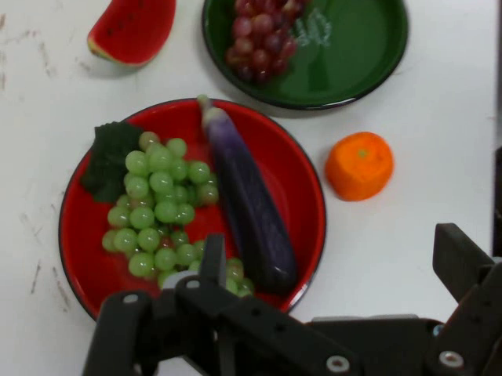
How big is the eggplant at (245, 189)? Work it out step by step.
Physical size ≈ 18.4 cm
Endpoints: (218, 108), (280, 293)
Size in the image = √((280 - 218)² + (293 - 108)²) = 195 px
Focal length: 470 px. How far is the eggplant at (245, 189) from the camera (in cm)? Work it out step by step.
Depth = focal length · physical size / size in the image = 470 · 18.4 / 195 = 44.3 cm
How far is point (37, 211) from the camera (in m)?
0.48
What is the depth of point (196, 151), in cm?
49.1
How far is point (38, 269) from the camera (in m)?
0.46
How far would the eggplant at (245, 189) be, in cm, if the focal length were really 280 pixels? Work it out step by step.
Depth = focal length · physical size / size in the image = 280 · 18.4 / 195 = 26.4 cm
